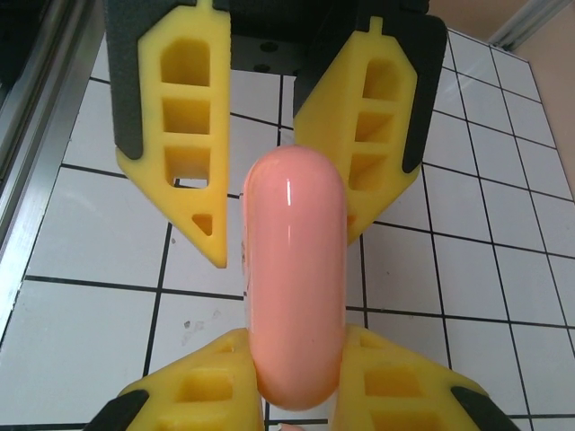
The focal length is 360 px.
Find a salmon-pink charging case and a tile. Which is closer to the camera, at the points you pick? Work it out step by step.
Salmon-pink charging case: at (294, 246), depth ≈ 6.9 cm
Tile: at (102, 233), depth ≈ 29.8 cm
Depths: 6.9 < 29.8
Answer: salmon-pink charging case
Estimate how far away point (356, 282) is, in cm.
36.8
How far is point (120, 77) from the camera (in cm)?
7.5
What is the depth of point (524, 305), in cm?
44.0
